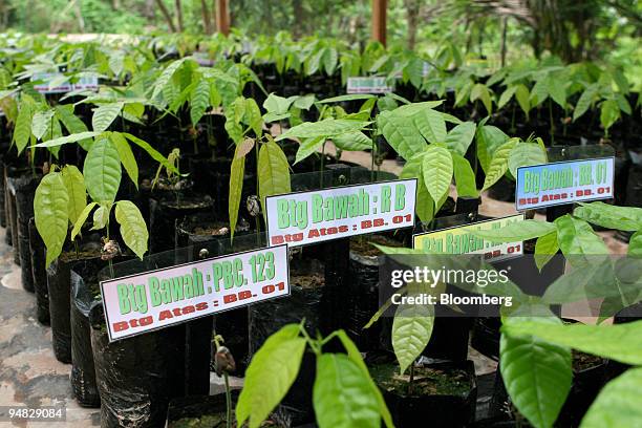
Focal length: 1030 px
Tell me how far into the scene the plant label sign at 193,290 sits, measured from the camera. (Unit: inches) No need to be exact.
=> 49 inches
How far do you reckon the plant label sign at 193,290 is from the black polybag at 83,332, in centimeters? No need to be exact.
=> 33 centimeters
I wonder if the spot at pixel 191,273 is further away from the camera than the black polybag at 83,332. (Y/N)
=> N
